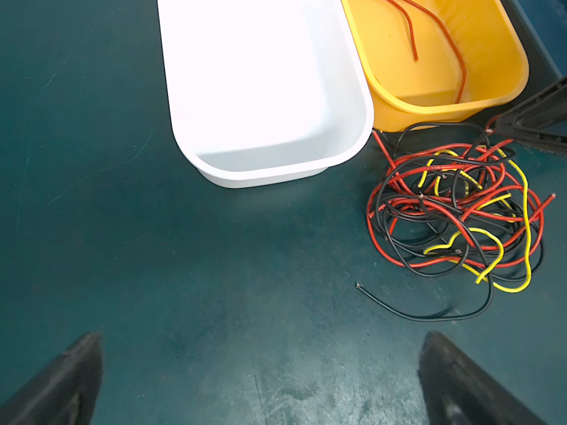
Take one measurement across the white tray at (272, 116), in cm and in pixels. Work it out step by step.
Physical size: about 16.5 cm
Edge pixels: (165, 65), (351, 36)
Apparent size = sqrt((351 - 165)^2 + (65 - 36)^2) = 188 px
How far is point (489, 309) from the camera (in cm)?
29.1
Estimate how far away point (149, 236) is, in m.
0.282
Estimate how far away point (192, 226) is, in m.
0.288
